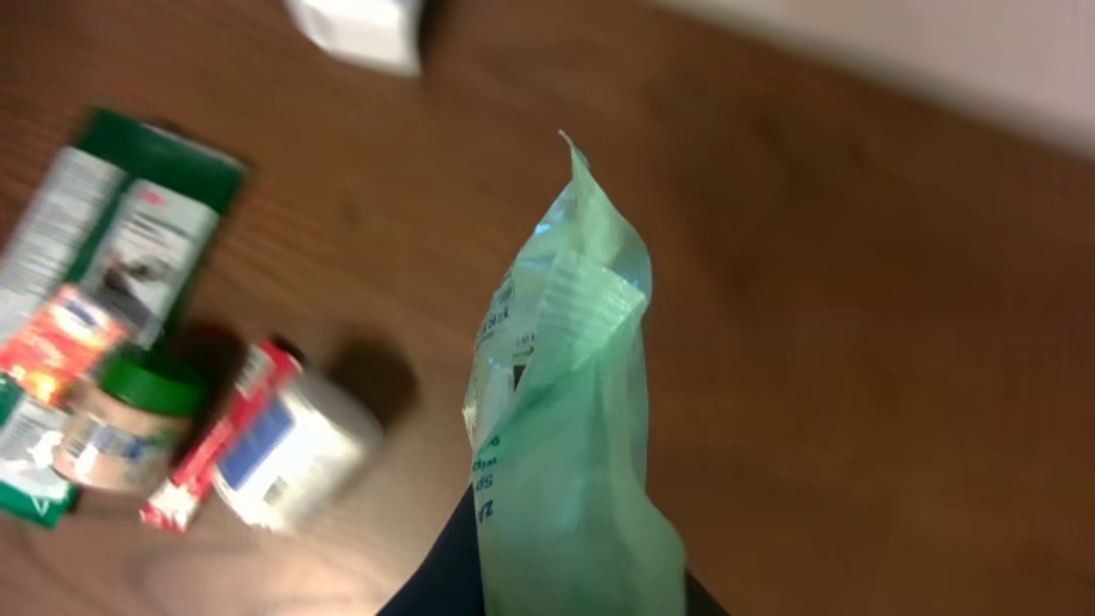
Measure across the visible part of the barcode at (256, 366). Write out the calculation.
Real size ≈ 3.5 cm
Endpoints: (242, 394), (264, 351)
Size in the image = sqrt((264 - 242)^2 + (394 - 351)^2) = 48 px
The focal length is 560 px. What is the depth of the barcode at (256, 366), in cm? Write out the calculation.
Distance = focal length * real size / size in the image = 560 * 3.5 / 48 = 40.8 cm
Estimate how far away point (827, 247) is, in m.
0.448
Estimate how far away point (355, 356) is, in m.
0.431
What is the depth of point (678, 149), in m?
0.455
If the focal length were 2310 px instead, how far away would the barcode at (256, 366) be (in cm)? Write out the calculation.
Distance = focal length * real size / size in the image = 2310 * 3.5 / 48 = 168.4 cm
